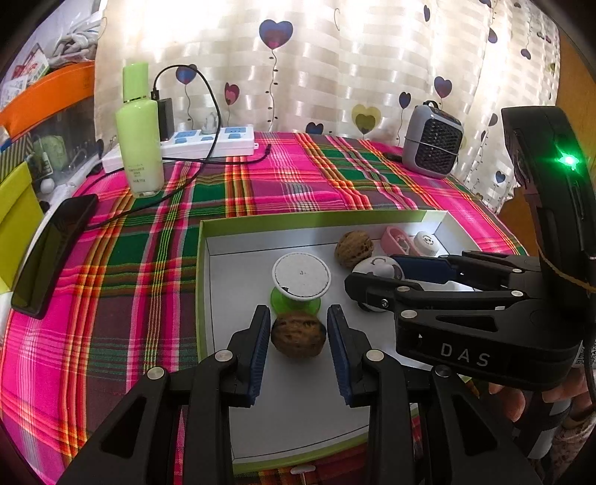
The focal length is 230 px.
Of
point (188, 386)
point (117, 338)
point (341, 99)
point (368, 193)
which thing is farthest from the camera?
point (341, 99)

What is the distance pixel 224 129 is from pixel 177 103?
0.537 feet

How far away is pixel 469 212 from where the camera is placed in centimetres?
30.6

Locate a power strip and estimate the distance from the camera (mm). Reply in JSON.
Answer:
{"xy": [239, 145], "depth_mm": 294}

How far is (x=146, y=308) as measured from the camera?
0.130 meters

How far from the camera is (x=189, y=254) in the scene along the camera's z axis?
0.167m

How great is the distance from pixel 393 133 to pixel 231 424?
1.979 ft

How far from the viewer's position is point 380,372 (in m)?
0.067

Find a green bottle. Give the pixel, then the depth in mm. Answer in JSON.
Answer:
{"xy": [138, 130], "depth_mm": 162}

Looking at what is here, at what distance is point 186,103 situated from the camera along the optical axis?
35.7 centimetres

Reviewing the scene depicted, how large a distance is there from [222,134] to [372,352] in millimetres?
346

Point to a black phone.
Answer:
(51, 254)

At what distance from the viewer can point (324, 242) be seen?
189 mm

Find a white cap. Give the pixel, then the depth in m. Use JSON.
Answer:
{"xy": [427, 243], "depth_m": 0.188}

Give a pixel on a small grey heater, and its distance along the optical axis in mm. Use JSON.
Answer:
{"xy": [432, 143], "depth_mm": 317}

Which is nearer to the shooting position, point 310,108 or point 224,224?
point 224,224

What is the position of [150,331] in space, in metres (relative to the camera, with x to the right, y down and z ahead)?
(-0.096, 0.050, 0.120)

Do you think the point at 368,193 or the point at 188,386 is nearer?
the point at 188,386

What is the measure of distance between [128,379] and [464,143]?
0.853m

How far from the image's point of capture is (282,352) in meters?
0.115

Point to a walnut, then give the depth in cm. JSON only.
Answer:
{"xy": [298, 334], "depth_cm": 10.9}

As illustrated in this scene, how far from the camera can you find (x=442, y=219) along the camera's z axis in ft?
0.698

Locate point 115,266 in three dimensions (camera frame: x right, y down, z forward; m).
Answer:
(-0.152, 0.011, 0.146)
